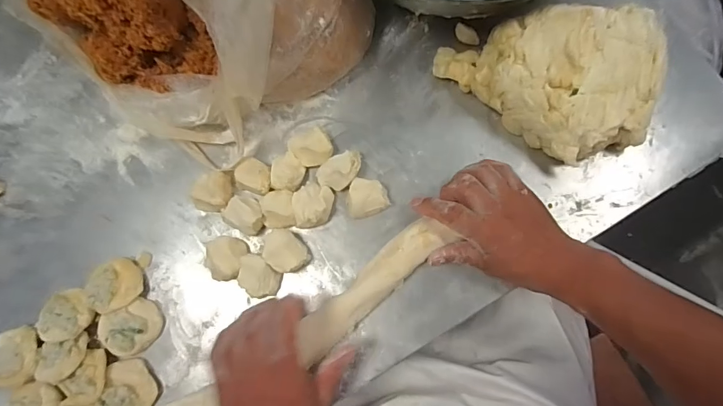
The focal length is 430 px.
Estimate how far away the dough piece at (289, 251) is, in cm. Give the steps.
Edge pixels: (261, 254), (311, 254)
True span ≈ 5.5 cm
Span in the image = 311 - 261 = 50 px
Depth = focal length · true span / span in the image = 430 · 5.5 / 50 = 47.3 cm
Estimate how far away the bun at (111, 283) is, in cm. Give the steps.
Edge pixels: (87, 297), (144, 272)
True span ≈ 6.7 cm
Span in the image = √((144 - 87)² + (297 - 272)²) = 62 px
Depth = focal length · true span / span in the image = 430 · 6.7 / 62 = 46.5 cm
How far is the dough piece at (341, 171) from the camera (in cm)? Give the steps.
Edge pixels: (358, 152), (324, 186)
True span ≈ 5.2 cm
Span in the image = √((358 - 324)² + (186 - 152)²) = 48 px
Depth = focal length · true span / span in the image = 430 · 5.2 / 48 = 46.6 cm
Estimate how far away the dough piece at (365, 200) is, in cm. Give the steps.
Edge pixels: (346, 198), (389, 198)
True span ≈ 4.6 cm
Span in the image = 389 - 346 = 43 px
Depth = focal length · true span / span in the image = 430 · 4.6 / 43 = 46.0 cm
